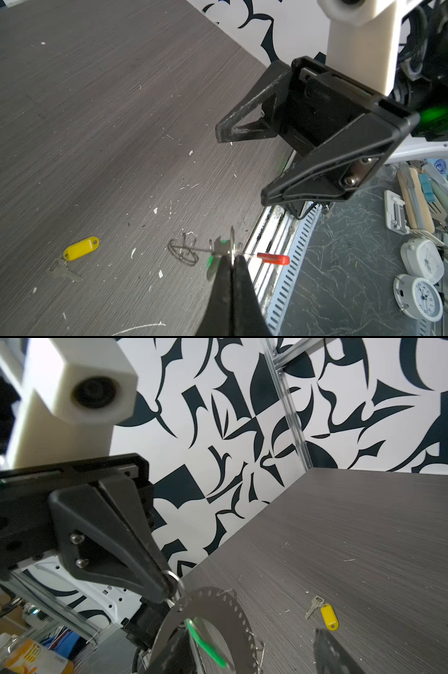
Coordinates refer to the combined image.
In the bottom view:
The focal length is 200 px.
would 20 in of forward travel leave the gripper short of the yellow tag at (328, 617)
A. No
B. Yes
A
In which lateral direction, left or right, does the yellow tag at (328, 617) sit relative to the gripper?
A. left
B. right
B
